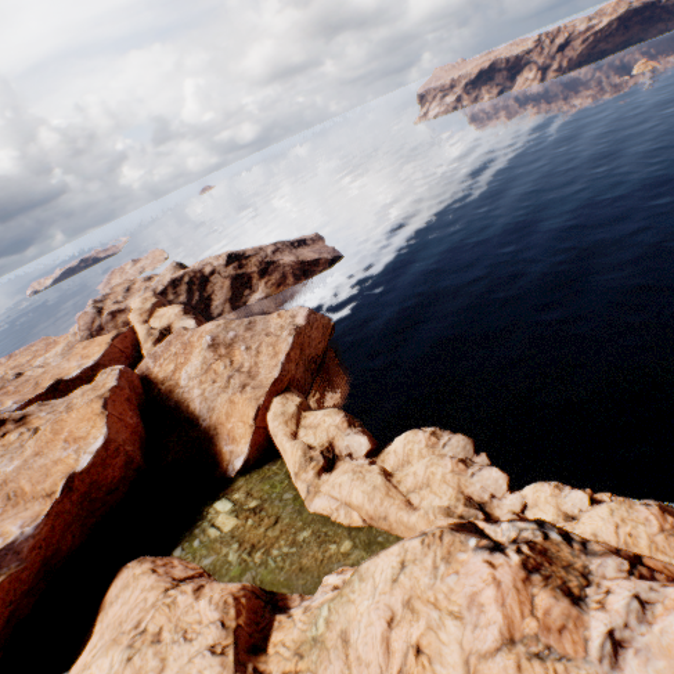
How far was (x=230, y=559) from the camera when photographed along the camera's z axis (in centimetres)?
3235

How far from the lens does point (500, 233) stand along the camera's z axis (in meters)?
70.6

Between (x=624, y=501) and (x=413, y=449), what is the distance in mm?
16079

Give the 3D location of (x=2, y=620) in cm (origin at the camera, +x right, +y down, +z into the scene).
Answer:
(-2202, 1871, 2859)

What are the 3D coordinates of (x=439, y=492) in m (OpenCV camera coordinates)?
(7.25, 11.02, 30.98)

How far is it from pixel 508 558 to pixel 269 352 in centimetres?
3713

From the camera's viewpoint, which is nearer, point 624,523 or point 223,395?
point 624,523

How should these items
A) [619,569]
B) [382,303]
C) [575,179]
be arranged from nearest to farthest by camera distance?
[619,569], [382,303], [575,179]

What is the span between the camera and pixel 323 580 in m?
27.8

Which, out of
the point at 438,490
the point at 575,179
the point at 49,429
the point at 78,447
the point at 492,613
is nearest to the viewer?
the point at 492,613

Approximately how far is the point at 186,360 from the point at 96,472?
77.3 feet

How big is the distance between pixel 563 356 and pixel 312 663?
3408 centimetres

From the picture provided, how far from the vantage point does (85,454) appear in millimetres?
38479

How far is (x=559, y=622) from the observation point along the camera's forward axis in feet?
56.0

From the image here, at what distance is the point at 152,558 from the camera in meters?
32.8

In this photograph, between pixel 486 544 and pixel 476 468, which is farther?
pixel 476 468

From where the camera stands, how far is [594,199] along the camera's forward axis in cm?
6781

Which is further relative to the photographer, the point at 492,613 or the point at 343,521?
the point at 343,521

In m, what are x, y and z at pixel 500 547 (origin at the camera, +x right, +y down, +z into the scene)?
(7.39, 9.55, 19.73)

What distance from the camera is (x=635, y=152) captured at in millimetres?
77072

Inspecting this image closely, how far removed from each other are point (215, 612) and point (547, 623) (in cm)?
1682

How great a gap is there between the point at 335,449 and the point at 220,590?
15340 millimetres

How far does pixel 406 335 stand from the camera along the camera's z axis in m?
55.8
